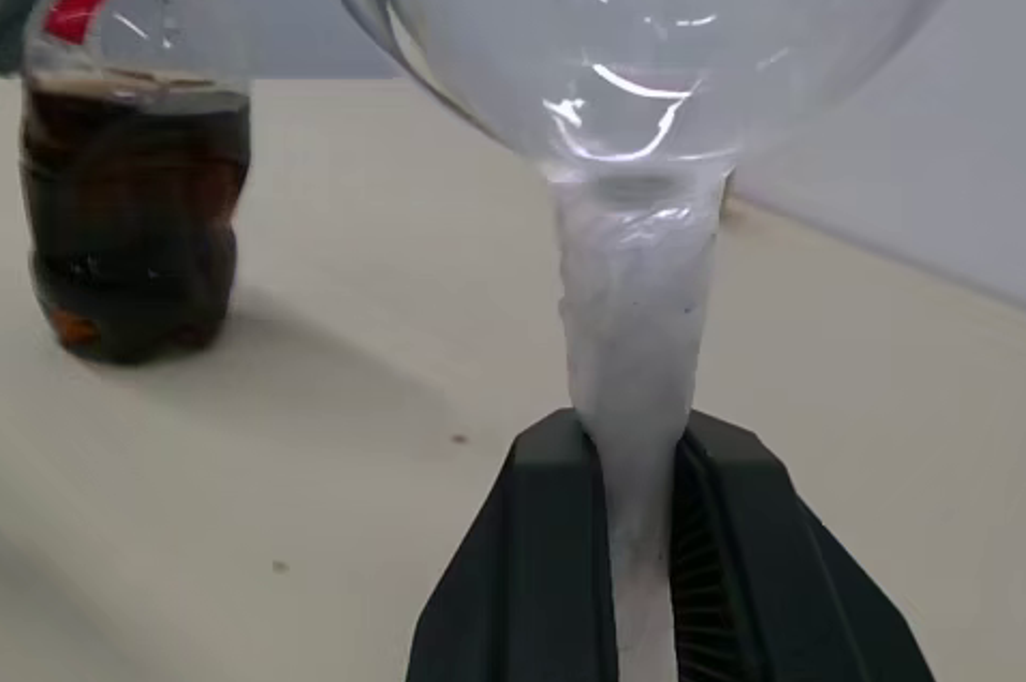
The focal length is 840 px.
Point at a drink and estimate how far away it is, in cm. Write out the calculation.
Location: (134, 159)
Endpoints: (135, 73), (135, 361)
Size in the image = 361 - 73 = 288 px
True size ≈ 9.3 cm
Distance = focal length · true size / size in the image = 840 · 9.3 / 288 = 27.1 cm
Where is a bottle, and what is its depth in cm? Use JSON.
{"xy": [134, 65], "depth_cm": 25.3}
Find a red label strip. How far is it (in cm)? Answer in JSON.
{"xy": [71, 11], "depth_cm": 25.0}
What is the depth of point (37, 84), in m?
0.247
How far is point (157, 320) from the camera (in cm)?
27.6
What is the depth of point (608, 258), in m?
0.082
